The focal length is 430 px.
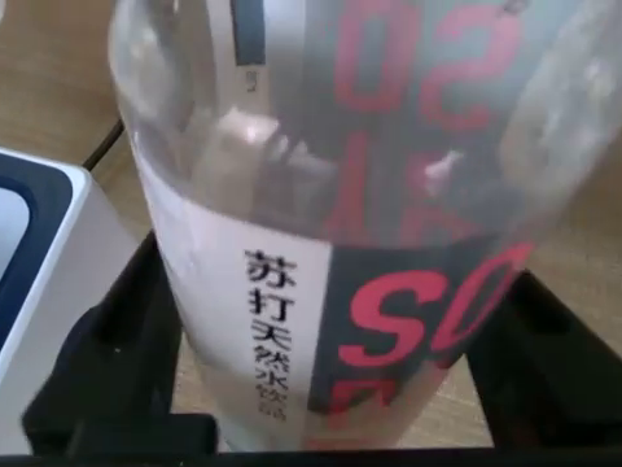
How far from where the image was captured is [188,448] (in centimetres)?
5.9

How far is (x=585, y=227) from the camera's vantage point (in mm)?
202

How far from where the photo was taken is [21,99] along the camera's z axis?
219mm

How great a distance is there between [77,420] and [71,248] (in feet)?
0.22

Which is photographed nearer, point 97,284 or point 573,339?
point 573,339

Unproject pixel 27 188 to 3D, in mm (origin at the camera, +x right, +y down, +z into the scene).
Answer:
(-85, -13, 119)

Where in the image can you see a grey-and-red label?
(380,260)

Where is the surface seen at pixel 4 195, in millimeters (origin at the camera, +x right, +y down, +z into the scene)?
(-93, -12, 119)

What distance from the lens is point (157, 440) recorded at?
0.197 feet

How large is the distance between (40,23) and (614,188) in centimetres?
33.2

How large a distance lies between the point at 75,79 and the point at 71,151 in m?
0.05

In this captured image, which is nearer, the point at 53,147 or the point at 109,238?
the point at 109,238

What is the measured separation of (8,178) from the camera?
0.12 m

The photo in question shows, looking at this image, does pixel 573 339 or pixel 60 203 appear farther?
pixel 60 203

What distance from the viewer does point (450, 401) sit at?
0.17 meters

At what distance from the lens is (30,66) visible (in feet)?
0.75

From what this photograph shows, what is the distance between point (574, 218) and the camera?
0.20m
